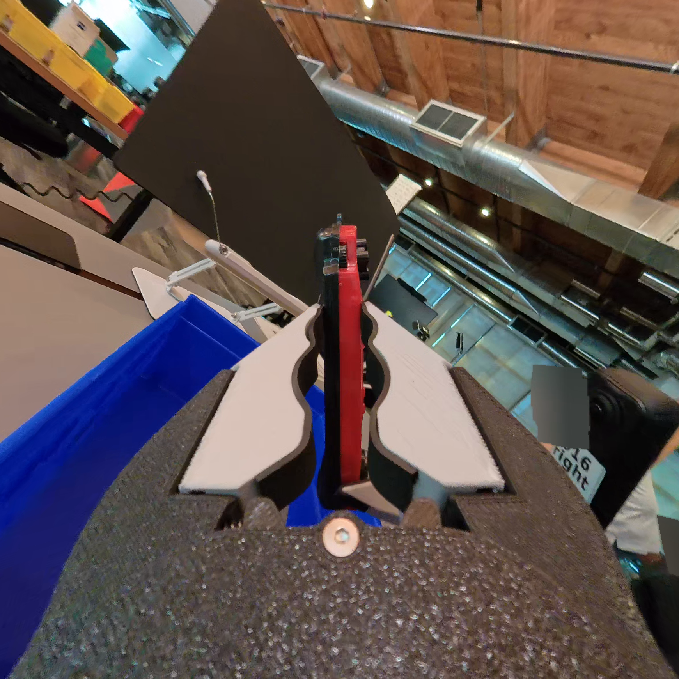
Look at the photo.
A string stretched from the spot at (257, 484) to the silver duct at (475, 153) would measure 3.58 metres.
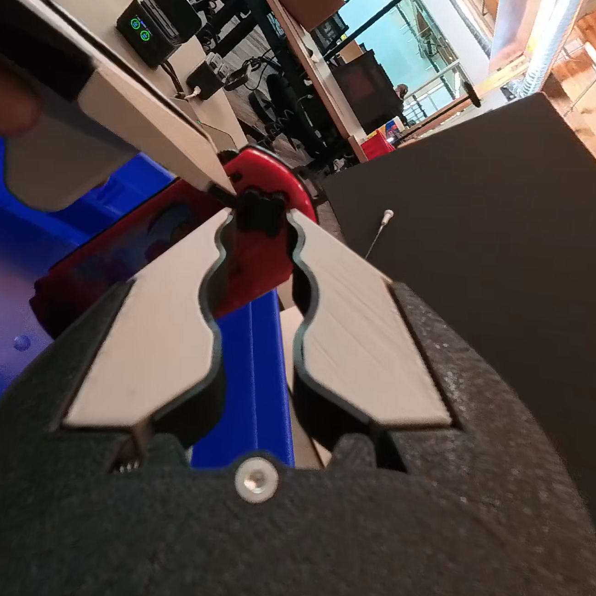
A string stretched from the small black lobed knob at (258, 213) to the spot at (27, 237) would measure 0.21 metres.
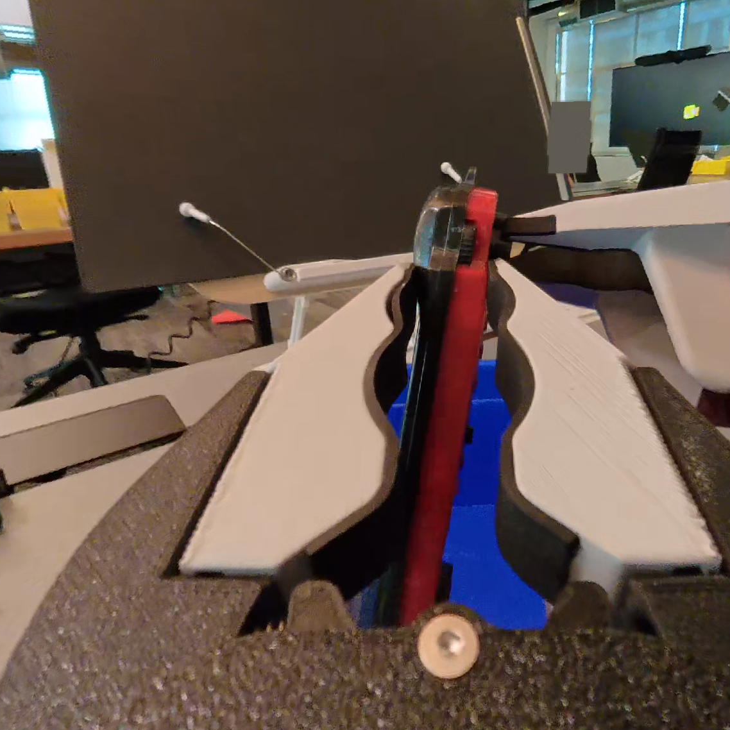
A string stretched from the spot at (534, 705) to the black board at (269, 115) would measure 0.47 metres.
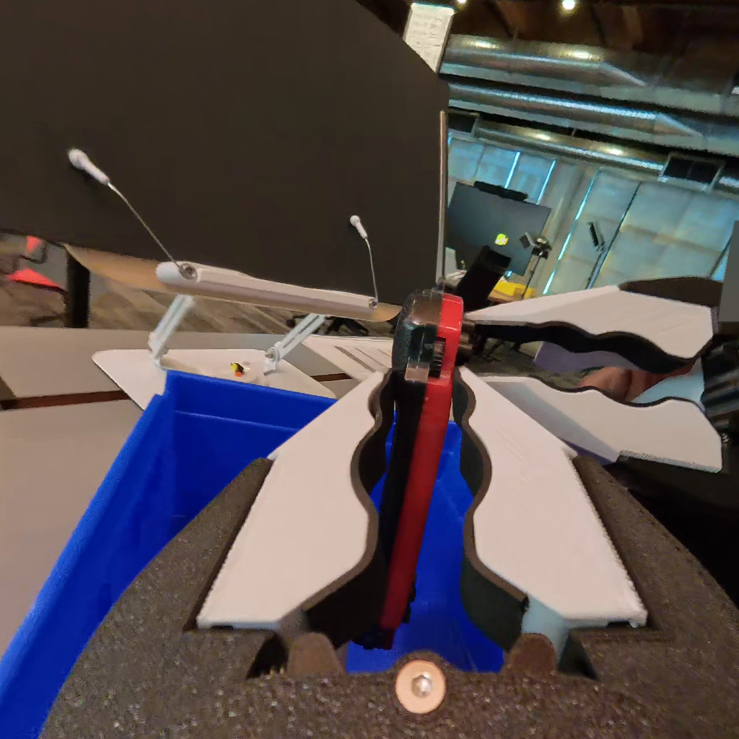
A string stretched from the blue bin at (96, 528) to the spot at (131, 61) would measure 0.35 metres.
